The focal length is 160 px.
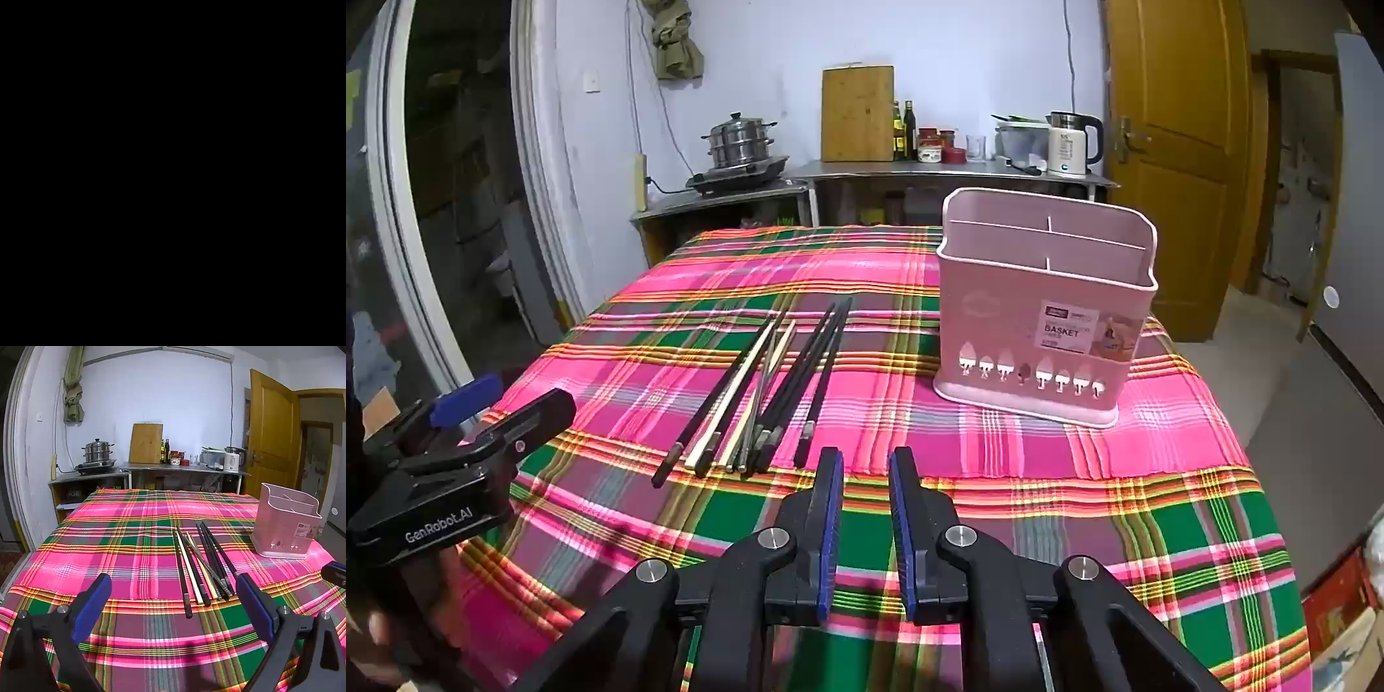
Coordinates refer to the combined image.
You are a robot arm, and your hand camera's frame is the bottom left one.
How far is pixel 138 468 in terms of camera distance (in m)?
1.256

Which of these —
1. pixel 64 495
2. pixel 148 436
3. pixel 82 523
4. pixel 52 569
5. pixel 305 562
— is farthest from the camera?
pixel 148 436

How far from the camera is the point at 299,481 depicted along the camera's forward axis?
2.609 meters

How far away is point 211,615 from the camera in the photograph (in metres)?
0.186

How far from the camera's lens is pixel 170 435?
1.581 m

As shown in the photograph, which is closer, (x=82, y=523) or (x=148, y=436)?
(x=82, y=523)

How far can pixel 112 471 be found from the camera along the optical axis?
49.30 inches

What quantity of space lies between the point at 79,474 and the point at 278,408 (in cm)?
216.4

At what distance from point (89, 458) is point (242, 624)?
1531 mm

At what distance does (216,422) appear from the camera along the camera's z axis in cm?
157.6

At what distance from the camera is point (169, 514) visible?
1.519ft

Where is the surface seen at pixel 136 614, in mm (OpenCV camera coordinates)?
(-48, 123, 182)

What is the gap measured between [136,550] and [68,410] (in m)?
1.752

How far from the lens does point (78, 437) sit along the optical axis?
1.397 meters

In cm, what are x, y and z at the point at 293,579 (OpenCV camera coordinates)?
(23.0, 11.0, 23.6)

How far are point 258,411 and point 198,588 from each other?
1785 millimetres

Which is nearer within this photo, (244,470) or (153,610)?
(153,610)
